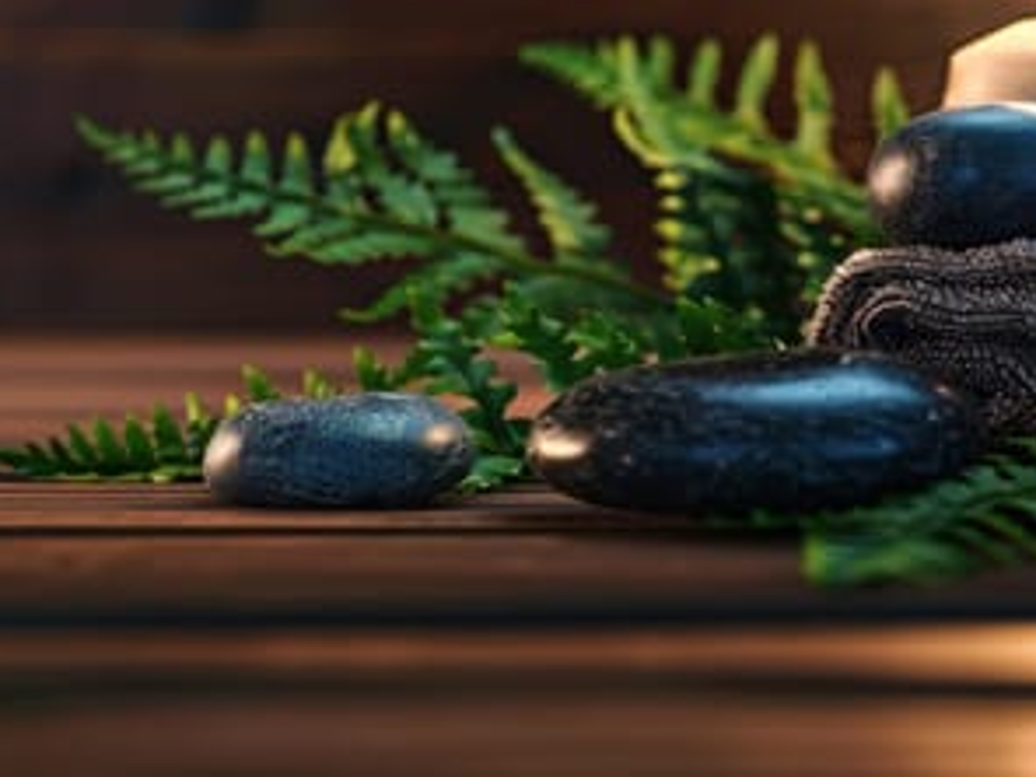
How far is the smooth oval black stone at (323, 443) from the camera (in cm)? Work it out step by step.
Opposite edges: (204, 452), (475, 452)
Actual span ≈ 8.8 cm
Apparent span = 475 − 204 = 271 px
Focal length ≈ 2030 px
Distance = focal length × actual span / apparent span = 2030 × 8.8 / 271 = 65.9 cm
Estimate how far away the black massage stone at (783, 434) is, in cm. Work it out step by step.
Opposite edges: (527, 446), (979, 423)
Actual span ≈ 13.0 cm
Apparent span = √((979 − 527)² + (446 − 423)²) = 453 px
Distance = focal length × actual span / apparent span = 2030 × 13.0 / 453 = 58.3 cm
